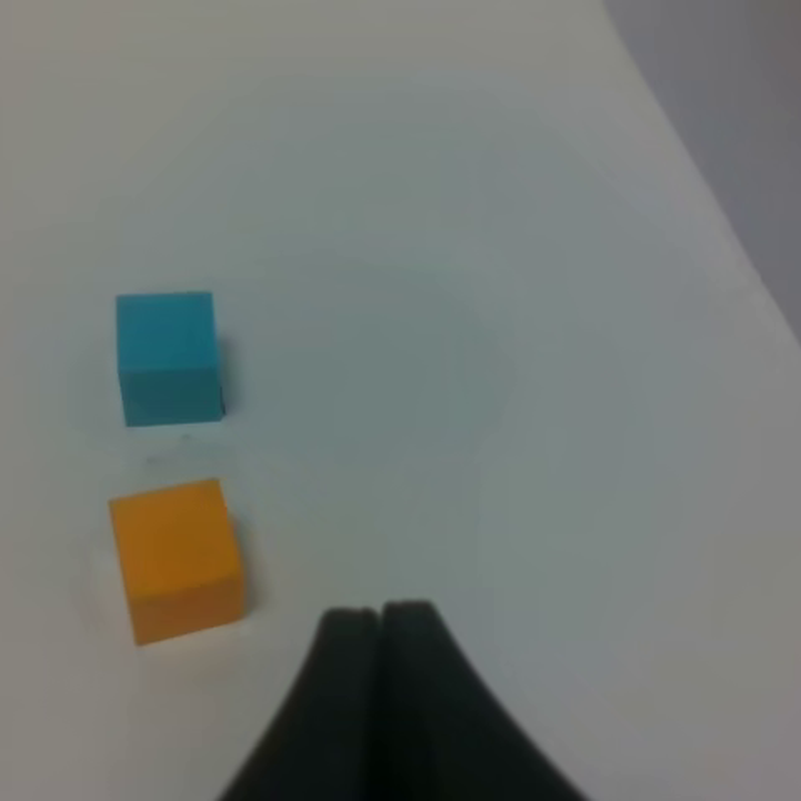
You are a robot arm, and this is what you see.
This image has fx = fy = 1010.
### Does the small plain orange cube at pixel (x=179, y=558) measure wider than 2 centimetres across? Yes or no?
Yes.

